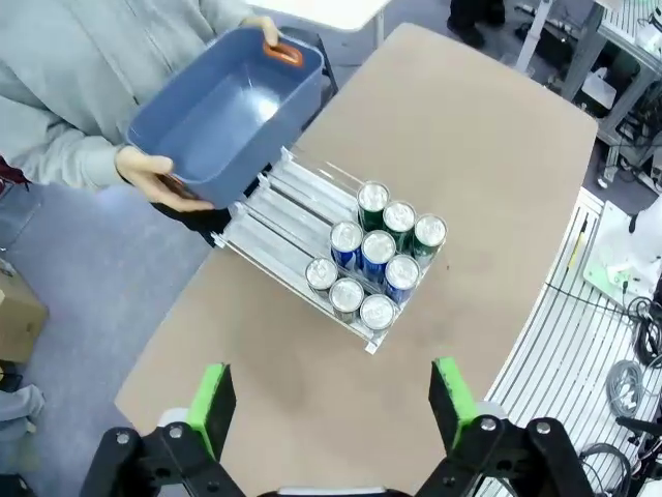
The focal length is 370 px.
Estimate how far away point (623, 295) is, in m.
0.726
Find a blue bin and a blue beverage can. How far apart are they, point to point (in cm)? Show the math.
Blue bin: at (240, 104), depth ~ 59.3 cm
Blue beverage can: at (378, 247), depth ~ 55.5 cm
Difference in the image plane ~ 33.5 cm
Depth difference = 59.3 - 55.5 = 3.8 cm
Distance = sqrt(difference in the image plane**2 + depth difference**2) = sqrt(33.5**2 + 3.8**2) = 33.7 cm
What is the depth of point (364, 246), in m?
0.559
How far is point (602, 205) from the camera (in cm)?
82.7
